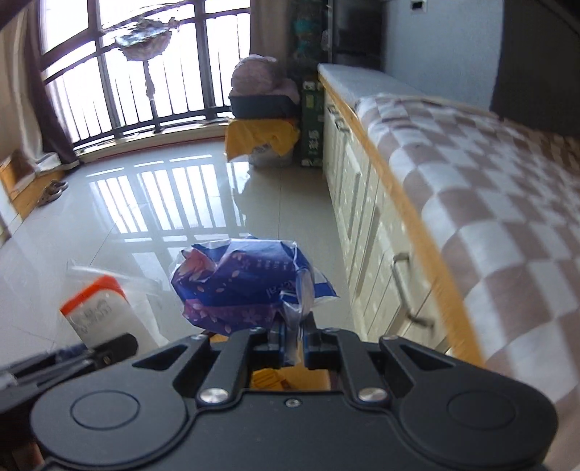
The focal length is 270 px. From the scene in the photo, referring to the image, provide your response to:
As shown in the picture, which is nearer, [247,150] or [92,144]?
[247,150]

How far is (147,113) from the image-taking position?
5.280ft

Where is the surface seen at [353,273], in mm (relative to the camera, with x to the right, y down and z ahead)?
(136, 53, 639)

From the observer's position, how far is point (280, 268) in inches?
5.48

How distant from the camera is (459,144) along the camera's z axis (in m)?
0.25

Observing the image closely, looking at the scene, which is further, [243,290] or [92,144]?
[92,144]

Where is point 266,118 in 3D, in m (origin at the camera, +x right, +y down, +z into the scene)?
(-0.137, -0.611, 1.130)

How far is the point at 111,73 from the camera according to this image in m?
1.32

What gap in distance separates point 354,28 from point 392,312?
1.07 metres

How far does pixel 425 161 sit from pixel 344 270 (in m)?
0.66

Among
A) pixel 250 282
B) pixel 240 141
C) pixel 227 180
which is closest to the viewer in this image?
pixel 250 282

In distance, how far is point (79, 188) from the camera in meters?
1.42

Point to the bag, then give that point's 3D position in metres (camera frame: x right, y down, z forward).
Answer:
(102,308), at (-0.144, 0.042, 0.159)

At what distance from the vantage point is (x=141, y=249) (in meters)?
0.95

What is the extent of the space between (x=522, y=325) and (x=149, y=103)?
7.219 ft

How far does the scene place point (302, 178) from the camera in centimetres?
127.5

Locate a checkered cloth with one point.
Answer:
(489,203)

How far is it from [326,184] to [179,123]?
1.28 meters

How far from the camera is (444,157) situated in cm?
21.9
